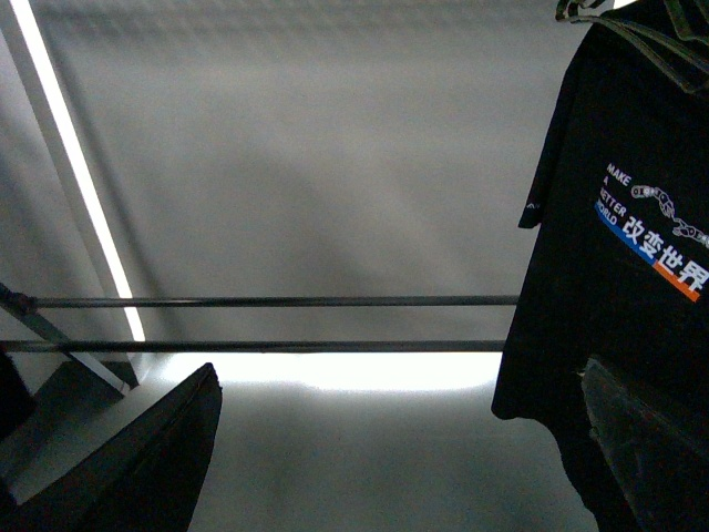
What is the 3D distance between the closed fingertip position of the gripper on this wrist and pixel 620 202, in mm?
592

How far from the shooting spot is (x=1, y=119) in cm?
117.9

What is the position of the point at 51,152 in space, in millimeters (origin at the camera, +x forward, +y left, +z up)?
(1248, 867, 340)

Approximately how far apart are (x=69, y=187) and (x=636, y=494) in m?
1.56

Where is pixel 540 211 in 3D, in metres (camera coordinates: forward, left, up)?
(0.715, -0.300, 0.098)

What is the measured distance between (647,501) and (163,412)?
3.58 inches

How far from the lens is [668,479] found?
7.7cm

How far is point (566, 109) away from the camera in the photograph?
24.65 inches

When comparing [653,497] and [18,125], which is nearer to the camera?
[653,497]

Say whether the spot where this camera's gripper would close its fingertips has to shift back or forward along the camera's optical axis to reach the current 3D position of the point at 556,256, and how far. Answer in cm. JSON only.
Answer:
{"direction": "forward", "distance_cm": 59.5}

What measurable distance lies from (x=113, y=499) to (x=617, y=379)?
9.4cm

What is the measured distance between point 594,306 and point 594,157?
21.5 cm

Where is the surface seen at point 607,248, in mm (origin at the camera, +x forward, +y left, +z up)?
(613, -353, 32)

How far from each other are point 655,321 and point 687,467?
0.57 meters

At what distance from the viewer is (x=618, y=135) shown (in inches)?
21.96

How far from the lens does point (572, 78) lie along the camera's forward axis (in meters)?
0.60

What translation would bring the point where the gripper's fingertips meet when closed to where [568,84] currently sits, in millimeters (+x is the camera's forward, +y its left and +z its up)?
(507, -289, 282)

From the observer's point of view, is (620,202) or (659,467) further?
(620,202)

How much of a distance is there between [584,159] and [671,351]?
0.28 m

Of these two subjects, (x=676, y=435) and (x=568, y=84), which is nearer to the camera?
(x=676, y=435)

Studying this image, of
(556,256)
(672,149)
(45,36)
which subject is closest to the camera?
(672,149)

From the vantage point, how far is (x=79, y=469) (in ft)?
0.21

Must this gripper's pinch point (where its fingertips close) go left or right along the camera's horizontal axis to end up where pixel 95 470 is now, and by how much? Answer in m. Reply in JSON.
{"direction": "left", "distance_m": 0.048}

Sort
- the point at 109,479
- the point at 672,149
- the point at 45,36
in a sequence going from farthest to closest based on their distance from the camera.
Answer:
the point at 45,36 → the point at 672,149 → the point at 109,479

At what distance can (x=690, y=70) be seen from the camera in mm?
332

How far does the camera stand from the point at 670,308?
1.691ft

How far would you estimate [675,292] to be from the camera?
0.51 m
